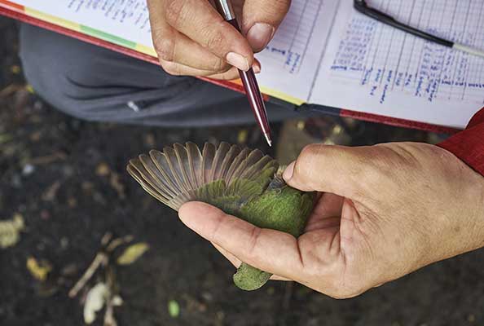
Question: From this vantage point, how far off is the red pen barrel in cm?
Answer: 52 centimetres

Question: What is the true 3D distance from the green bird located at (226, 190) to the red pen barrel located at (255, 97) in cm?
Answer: 6 centimetres

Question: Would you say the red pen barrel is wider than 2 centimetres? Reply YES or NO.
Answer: NO

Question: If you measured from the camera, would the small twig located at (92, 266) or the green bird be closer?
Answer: The green bird

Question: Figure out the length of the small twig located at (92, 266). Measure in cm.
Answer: 7 centimetres

